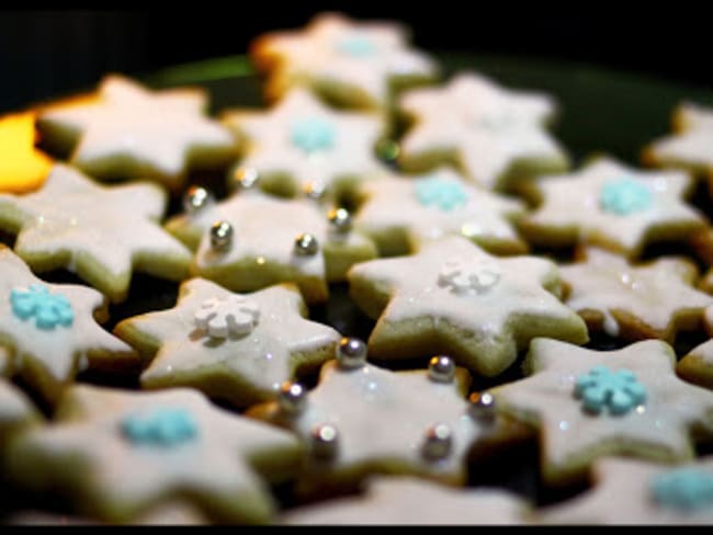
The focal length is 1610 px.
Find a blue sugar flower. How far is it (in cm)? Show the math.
Pixel: (160, 428)
Edges: (122, 429), (196, 425)
Apparent size = sqrt((196 - 122)^2 + (429 - 425)^2) = 74 px
Physical size ≈ 1.4 cm
Depth = focal length * physical size / apparent size = 1610 * 1.4 / 74 = 30.5 cm
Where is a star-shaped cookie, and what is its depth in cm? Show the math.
Pixel: (155, 456)
Edges: (10, 447), (297, 465)
Apparent size = sqrt((297 - 10)^2 + (465 - 447)^2) = 288 px
Physical size ≈ 5.2 cm
Depth = focal length * physical size / apparent size = 1610 * 5.2 / 288 = 29.1 cm
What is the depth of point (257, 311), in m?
0.340
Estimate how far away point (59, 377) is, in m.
0.319
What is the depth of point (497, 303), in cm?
34.9
